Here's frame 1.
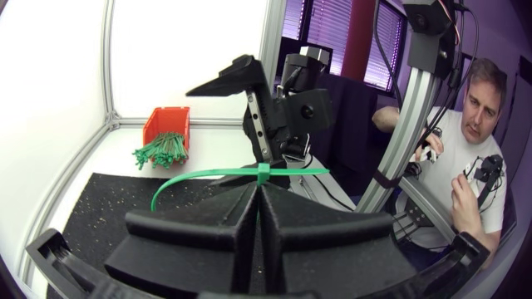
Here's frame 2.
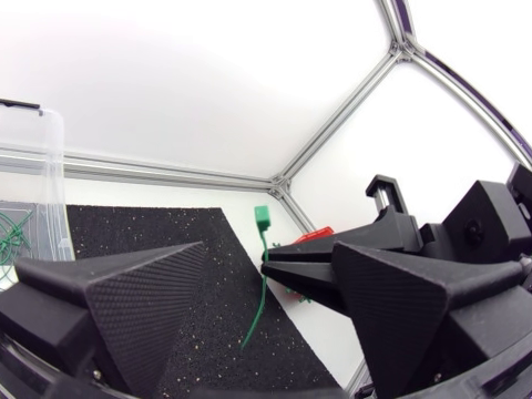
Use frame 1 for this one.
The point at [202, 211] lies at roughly 5.1 cm from the camera.
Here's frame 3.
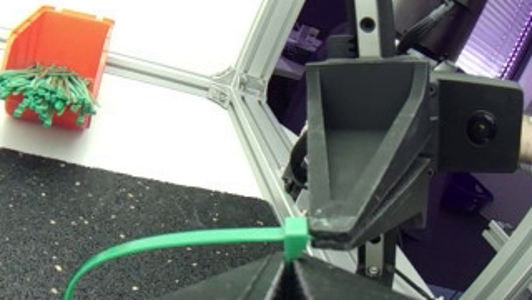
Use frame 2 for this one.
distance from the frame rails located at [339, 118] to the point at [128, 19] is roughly 75.0 cm
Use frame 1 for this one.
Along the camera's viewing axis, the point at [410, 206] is 42.9 cm out.
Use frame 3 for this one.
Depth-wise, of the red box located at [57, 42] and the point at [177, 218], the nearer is the point at [177, 218].
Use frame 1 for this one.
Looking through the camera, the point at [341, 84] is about 89.7 cm away.
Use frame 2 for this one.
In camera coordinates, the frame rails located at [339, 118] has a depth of 84.8 cm.
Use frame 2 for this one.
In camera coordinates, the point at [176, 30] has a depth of 35.8 cm.
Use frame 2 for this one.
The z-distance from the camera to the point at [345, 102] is 83.1 cm.
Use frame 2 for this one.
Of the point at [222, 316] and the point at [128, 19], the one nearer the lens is the point at [128, 19].
